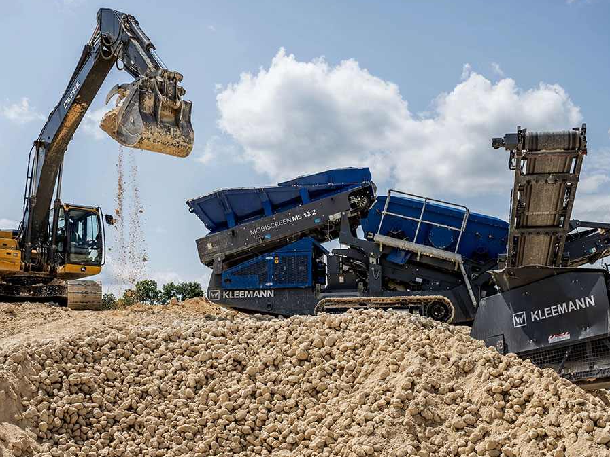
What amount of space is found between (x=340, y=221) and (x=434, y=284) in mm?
1942

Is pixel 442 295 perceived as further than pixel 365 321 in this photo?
Yes

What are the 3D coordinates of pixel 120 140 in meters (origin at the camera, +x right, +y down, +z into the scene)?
(-2.69, -1.29, 9.41)

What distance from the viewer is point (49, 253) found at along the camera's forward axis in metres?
13.0

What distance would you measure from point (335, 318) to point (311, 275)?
396 cm

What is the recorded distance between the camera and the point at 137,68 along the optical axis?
11.0 metres

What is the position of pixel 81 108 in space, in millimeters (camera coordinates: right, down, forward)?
(-4178, -2234, 12044)

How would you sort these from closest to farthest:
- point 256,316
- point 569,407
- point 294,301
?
point 569,407, point 256,316, point 294,301

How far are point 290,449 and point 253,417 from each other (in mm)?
504

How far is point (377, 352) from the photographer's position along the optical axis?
6.69m

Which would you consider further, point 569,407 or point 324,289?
point 324,289

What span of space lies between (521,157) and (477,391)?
238 cm

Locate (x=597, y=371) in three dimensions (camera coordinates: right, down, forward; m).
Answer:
(2.67, 1.30, 6.04)

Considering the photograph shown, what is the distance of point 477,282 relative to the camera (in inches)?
422

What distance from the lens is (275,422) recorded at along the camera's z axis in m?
6.18

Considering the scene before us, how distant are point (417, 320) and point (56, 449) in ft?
12.9

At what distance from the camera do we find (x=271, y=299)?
11.6 m

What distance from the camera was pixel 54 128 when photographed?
40.3 ft

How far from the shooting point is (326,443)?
5766 mm

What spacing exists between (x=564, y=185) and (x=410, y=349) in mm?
2364

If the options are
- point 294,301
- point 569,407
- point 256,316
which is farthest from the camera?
point 294,301

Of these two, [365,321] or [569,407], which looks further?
[365,321]

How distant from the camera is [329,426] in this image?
234 inches
